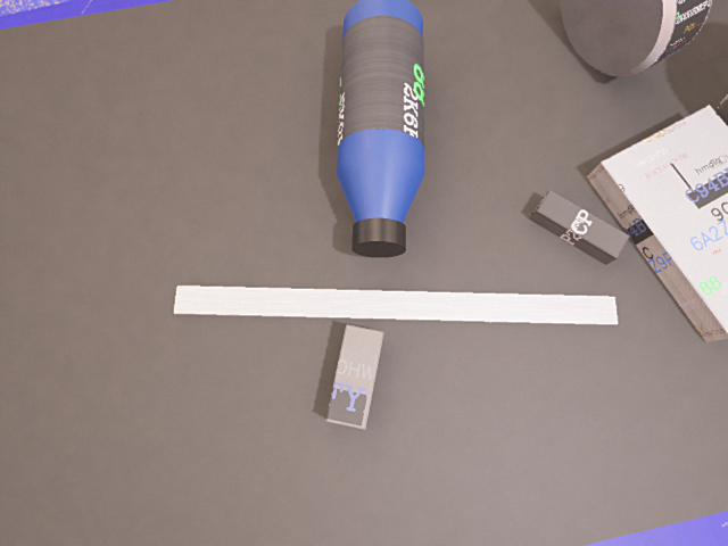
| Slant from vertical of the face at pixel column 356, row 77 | 53 degrees |
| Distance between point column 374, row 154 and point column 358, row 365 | 11.2 centimetres |
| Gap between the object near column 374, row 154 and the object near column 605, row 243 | 7.0 centimetres |
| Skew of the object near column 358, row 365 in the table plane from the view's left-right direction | 79 degrees |
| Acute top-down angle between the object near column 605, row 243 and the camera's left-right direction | 34 degrees |
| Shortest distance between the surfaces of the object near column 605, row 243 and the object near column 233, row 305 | 2.0 centimetres |
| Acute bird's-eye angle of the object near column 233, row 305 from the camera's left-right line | 1 degree |
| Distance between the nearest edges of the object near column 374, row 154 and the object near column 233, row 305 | 1.9 centimetres |
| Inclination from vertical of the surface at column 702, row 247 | 90 degrees |
